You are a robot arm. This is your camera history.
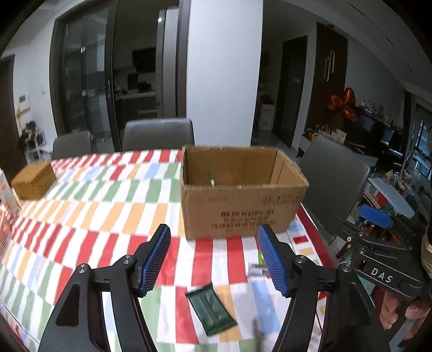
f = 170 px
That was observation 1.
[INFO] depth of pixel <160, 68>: 1238 mm.
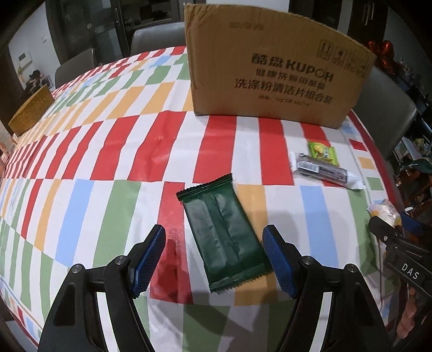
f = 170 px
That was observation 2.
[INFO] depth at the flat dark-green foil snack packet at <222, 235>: 125 mm.
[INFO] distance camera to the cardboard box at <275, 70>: 141 mm.
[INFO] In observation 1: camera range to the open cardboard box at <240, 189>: 256 mm.
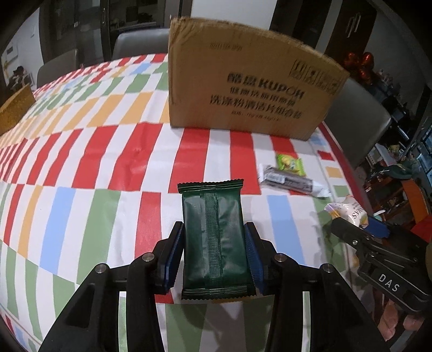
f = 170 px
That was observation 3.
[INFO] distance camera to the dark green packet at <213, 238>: 110 mm.
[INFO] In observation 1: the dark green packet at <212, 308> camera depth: 215 mm.
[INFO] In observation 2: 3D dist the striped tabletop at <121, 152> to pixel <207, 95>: 127 mm.
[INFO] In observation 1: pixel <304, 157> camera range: 783 mm.
